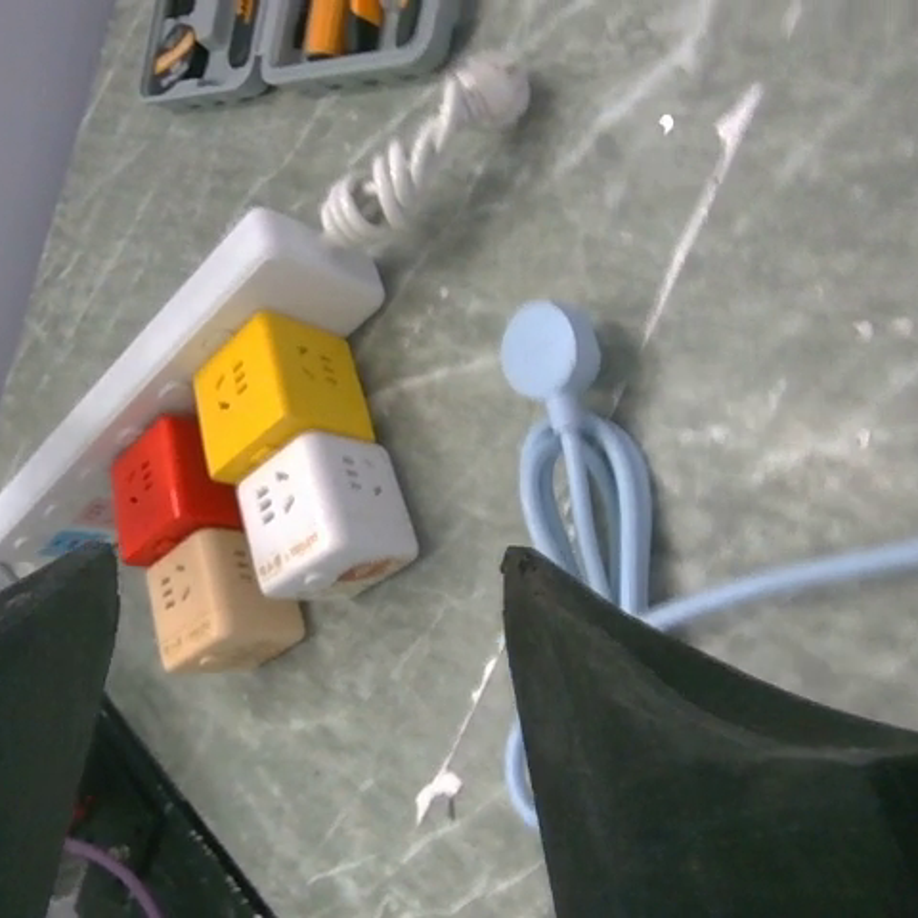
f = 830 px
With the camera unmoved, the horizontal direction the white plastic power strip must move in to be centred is right.
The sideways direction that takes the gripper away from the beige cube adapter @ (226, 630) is right.
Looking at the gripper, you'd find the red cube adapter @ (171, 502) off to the left in this shot.
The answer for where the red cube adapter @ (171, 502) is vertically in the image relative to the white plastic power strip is down.
